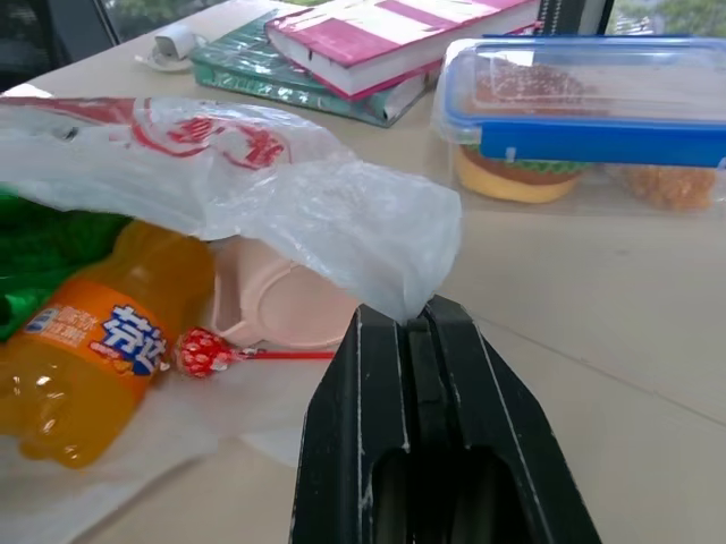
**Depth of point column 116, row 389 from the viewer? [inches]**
Estimated at 7.3 in.

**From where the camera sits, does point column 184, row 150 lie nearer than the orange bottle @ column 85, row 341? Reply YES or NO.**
YES

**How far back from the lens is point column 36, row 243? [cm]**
Roughly 22.4 cm from the viewpoint.

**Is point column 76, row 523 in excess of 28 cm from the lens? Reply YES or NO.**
NO

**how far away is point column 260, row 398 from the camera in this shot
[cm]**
Looks like 20.3 cm.

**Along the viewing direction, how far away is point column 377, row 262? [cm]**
9.1 cm, roughly.

